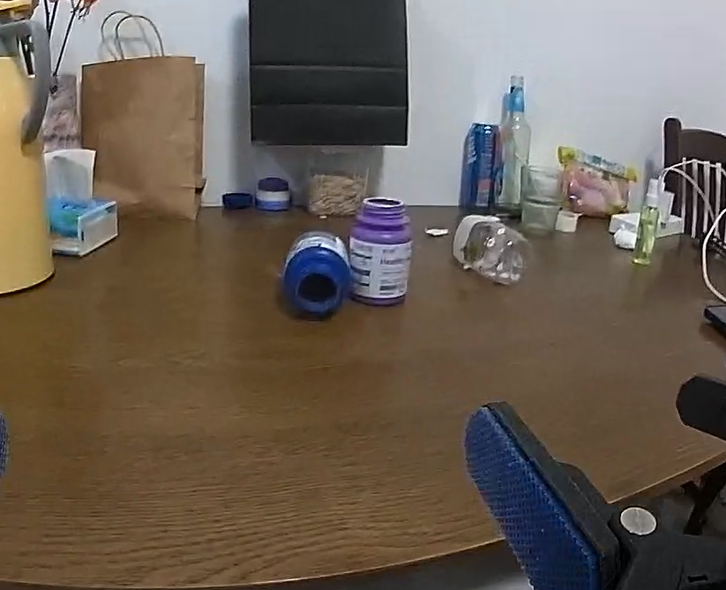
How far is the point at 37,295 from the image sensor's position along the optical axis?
18.90 inches

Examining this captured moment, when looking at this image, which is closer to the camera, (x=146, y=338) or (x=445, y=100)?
(x=146, y=338)

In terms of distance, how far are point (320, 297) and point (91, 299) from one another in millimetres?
226

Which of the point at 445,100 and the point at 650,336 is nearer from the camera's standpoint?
the point at 650,336

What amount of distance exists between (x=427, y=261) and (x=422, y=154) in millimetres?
388

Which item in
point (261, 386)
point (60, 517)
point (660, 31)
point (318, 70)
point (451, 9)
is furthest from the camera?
point (660, 31)

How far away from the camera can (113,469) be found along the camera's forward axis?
0.272 meters

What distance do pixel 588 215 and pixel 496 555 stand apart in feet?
3.104

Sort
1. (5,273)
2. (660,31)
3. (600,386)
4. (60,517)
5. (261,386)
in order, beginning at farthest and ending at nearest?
1. (660,31)
2. (5,273)
3. (600,386)
4. (261,386)
5. (60,517)

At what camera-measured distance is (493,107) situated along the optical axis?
3.358 ft

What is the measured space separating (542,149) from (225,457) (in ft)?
3.262

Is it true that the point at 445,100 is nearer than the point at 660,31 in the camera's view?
Yes

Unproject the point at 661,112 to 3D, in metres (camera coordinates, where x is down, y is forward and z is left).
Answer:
(-0.420, 1.161, -0.774)

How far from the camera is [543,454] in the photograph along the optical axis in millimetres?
95

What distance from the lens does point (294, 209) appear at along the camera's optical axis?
93.3cm

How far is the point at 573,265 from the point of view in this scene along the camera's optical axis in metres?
0.737

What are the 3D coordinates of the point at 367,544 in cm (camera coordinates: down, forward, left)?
(12.4, 25.2, -0.8)

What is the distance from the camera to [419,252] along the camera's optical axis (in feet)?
2.418

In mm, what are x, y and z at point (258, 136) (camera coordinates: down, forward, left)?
(-245, 802, 156)

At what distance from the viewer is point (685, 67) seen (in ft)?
3.746

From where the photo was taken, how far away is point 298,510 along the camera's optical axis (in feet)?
0.885

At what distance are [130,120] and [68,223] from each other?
0.895ft

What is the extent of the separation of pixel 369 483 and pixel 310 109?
0.645 meters
